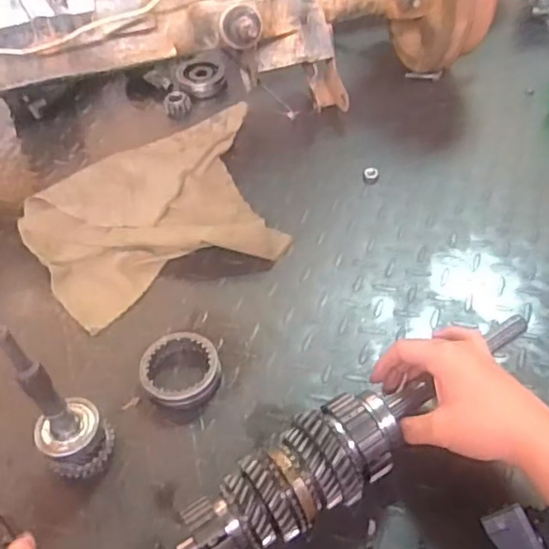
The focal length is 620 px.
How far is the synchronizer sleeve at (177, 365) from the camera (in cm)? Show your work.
Opposite edges: (138, 370), (222, 370)
Physical span ~ 7.5 cm
Span in pixels = 222 - 138 = 84 px
Depth = focal length * physical span / span in pixels = 620 * 7.5 / 84 = 55.4 cm
